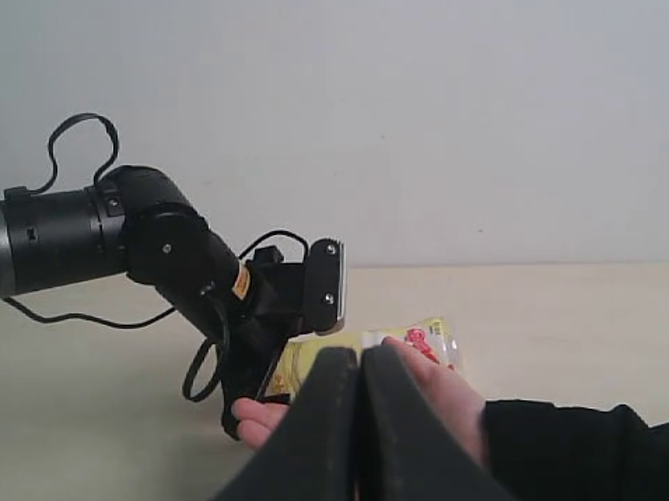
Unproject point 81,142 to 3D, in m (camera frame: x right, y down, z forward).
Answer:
(-0.308, -0.133, 0.848)

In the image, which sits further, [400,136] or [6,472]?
[400,136]

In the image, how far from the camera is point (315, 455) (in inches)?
3.27

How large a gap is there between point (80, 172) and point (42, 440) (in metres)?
0.35

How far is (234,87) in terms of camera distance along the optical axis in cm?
75.9

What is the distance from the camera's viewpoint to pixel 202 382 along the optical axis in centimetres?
69.2

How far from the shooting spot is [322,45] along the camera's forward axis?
70.9 cm

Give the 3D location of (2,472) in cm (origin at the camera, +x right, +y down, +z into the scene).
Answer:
(-28.7, 19.1, 62.6)

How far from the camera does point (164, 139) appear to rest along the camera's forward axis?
81.7 centimetres

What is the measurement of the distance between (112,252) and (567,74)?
0.47 metres

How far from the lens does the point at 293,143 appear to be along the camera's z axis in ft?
2.56

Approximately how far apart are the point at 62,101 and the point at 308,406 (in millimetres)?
819

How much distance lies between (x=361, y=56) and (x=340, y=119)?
7.6cm

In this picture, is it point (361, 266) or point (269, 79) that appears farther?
point (361, 266)

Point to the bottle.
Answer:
[305,360]

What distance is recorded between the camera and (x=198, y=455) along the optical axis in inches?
23.76

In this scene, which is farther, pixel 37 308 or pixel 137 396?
pixel 37 308

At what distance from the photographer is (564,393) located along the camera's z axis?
0.58 meters
